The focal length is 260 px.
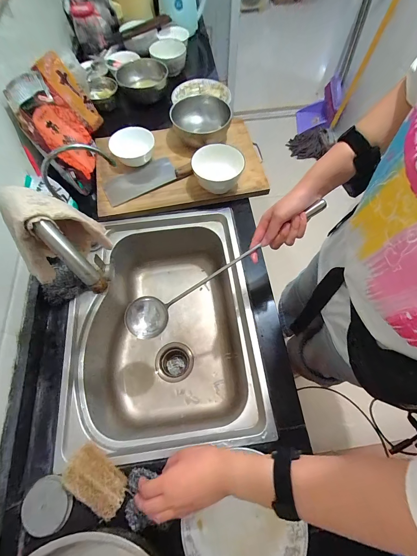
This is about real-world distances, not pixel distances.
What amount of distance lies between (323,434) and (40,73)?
1.731 meters

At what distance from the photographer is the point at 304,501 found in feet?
0.931

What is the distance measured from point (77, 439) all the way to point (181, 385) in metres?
0.266

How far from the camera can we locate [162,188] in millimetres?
713

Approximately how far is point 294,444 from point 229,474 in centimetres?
19.0

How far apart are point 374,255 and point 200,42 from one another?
4.302ft

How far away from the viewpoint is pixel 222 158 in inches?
28.09

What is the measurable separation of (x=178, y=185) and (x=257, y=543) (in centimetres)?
78.0

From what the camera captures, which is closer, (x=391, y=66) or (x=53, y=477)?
(x=53, y=477)

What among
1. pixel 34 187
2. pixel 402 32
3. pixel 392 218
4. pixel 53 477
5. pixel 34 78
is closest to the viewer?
pixel 392 218

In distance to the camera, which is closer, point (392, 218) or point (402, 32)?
point (392, 218)

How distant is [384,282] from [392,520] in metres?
0.231

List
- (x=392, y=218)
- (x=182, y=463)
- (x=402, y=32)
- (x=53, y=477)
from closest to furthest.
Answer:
(x=392, y=218), (x=182, y=463), (x=53, y=477), (x=402, y=32)

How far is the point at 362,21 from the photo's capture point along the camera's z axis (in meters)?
1.356

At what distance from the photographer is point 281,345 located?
0.549 m

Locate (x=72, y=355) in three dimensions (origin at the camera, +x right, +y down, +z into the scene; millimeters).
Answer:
(-297, 170, 560)

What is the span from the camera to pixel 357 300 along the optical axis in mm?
356

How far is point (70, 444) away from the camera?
1.548ft

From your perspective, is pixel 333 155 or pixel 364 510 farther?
pixel 333 155

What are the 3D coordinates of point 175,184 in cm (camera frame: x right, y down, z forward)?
(-9.4, -26.4, 72.7)

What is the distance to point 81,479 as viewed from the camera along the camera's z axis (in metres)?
0.419

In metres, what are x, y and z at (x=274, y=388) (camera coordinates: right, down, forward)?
(0.132, 0.222, 0.515)

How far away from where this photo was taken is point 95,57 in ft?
3.378
